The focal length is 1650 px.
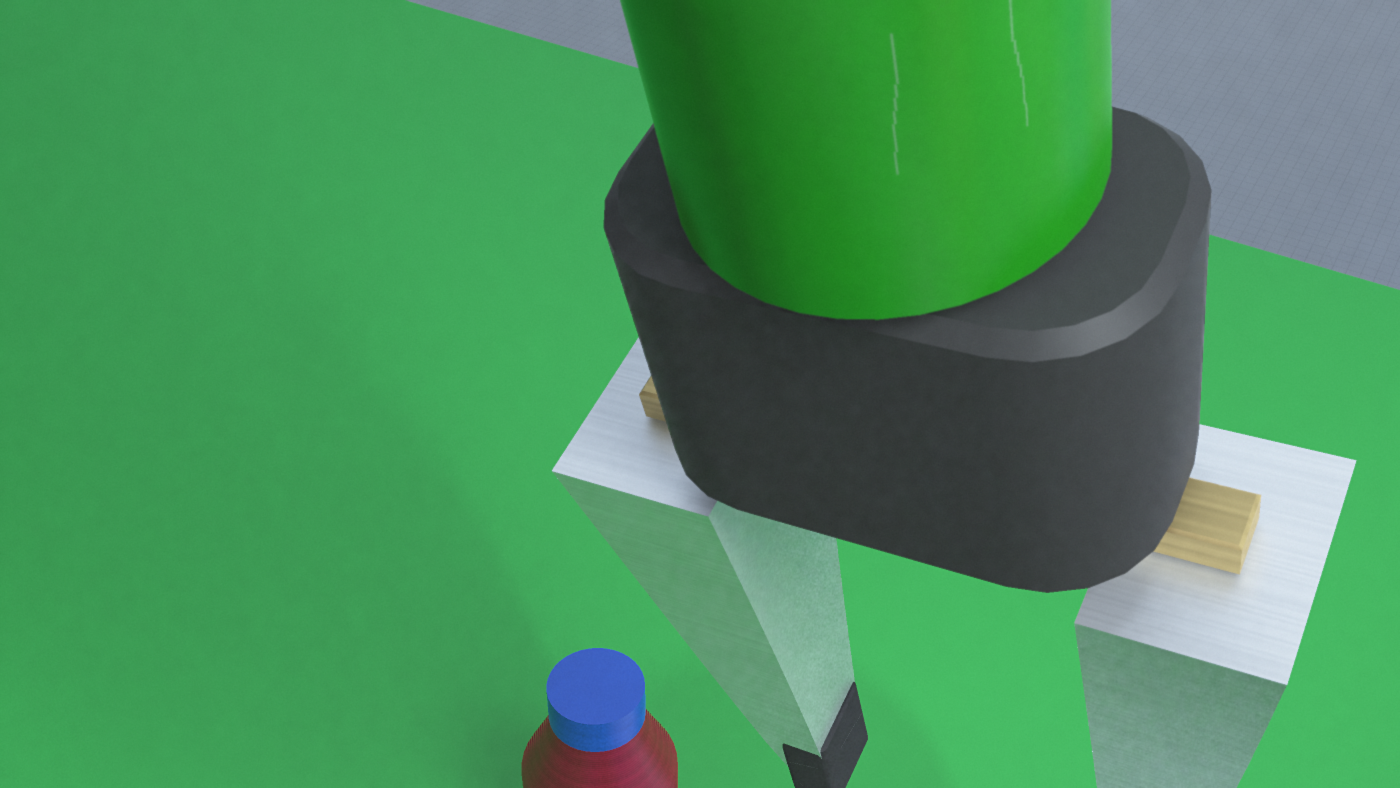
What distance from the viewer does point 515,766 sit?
0.630 metres

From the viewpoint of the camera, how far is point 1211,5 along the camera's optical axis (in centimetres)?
291.8

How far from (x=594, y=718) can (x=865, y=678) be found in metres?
0.201

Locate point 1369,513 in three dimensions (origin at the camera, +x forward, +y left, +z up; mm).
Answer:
(741, -301, -54)

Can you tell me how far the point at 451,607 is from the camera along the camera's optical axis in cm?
69.3

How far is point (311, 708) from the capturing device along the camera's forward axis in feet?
2.136

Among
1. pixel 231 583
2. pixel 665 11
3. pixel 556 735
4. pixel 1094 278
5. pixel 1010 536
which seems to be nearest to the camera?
pixel 665 11

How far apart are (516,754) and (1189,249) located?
0.500 m

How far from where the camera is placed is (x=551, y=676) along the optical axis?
50.3 centimetres

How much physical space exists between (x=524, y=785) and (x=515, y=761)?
4.58 inches

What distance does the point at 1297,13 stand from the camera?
2897 mm

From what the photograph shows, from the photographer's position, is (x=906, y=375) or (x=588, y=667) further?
(x=588, y=667)

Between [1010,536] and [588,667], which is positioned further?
[588,667]

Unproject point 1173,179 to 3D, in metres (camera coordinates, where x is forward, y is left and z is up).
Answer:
(0.180, -0.052, 0.024)

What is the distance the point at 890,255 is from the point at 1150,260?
0.030m

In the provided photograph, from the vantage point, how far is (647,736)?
0.511 meters

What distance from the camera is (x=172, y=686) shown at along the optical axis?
659 millimetres

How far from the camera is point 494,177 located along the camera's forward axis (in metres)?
0.948

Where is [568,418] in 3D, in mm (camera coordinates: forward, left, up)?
(787, 63, -12)

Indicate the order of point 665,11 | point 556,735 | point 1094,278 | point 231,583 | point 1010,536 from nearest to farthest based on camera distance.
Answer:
point 665,11 → point 1094,278 → point 1010,536 → point 556,735 → point 231,583

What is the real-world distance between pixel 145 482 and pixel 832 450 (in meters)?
0.615

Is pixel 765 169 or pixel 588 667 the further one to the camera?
pixel 588 667

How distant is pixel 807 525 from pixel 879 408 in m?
0.031
